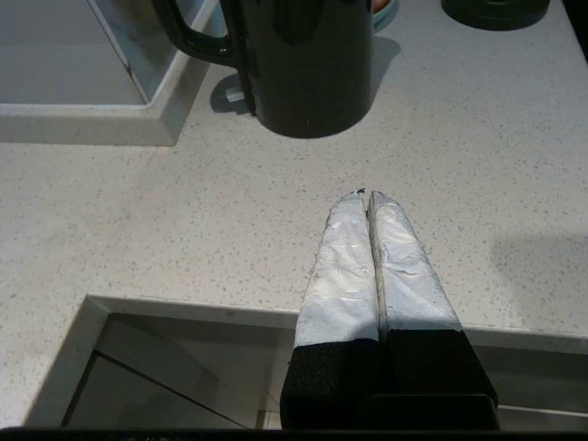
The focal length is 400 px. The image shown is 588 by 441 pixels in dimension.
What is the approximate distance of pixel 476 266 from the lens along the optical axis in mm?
310

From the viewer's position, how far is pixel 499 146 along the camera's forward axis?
372 millimetres

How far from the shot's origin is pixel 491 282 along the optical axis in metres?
0.301

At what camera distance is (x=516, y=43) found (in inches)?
17.76

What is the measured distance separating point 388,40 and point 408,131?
0.529 ft

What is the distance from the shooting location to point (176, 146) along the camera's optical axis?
1.429ft

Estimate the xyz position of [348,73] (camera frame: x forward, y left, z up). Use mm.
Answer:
(358, -50, 133)

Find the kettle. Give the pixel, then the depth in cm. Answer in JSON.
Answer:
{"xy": [305, 68], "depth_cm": 33.9}

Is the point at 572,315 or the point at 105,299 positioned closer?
the point at 572,315

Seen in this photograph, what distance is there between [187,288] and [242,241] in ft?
0.197

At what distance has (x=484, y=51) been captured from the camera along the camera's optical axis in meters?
0.452

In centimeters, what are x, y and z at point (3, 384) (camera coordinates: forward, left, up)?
(31.7, 21.8, -12.4)

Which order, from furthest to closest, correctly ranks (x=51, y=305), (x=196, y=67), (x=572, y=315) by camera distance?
(x=196, y=67)
(x=51, y=305)
(x=572, y=315)

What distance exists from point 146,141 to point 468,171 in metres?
0.325

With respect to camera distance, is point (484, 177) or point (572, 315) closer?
point (572, 315)

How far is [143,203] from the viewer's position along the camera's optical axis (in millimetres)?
398

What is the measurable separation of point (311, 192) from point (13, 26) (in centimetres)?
27.5

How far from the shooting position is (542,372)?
0.331 m
